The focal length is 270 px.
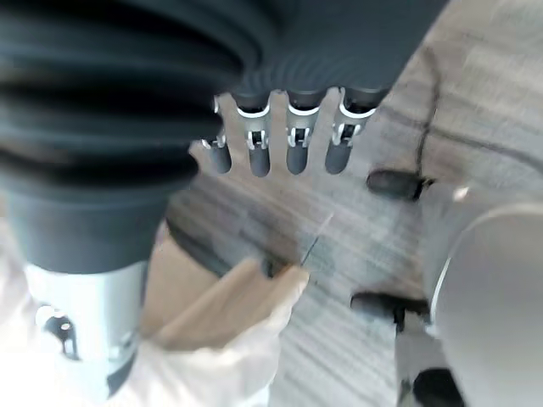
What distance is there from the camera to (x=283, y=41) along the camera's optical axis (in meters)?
0.07

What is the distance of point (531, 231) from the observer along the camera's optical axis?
0.17m

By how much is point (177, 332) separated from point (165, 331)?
0.02 metres

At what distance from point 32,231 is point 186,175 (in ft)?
0.11

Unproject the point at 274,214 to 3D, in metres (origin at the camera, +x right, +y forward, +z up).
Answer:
(0.044, 0.741, 0.007)

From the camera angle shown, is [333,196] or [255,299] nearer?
[255,299]

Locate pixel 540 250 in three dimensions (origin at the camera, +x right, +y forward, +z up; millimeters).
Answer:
(174, 164, -21)

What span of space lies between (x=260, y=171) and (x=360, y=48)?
11.7 centimetres

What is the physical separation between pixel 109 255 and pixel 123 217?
1.2 cm

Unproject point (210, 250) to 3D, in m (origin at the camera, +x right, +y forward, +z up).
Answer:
(-0.152, 0.849, -0.108)

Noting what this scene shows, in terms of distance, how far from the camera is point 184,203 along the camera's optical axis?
2.800 ft

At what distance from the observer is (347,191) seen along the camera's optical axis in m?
0.66

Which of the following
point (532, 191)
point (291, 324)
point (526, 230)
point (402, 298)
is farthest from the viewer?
point (291, 324)

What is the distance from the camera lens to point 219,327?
439 mm

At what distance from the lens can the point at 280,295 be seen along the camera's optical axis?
0.56 meters

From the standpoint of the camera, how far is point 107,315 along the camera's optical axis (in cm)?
7.5

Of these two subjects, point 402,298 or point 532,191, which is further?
point 402,298

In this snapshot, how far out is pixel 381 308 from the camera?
652 mm

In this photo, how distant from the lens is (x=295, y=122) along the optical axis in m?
0.14

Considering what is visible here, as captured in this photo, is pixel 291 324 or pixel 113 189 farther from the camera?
pixel 291 324

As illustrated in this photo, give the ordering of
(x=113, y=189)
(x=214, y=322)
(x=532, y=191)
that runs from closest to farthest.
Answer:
1. (x=113, y=189)
2. (x=214, y=322)
3. (x=532, y=191)

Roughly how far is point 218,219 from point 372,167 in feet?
1.47

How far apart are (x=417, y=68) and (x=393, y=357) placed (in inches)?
26.98
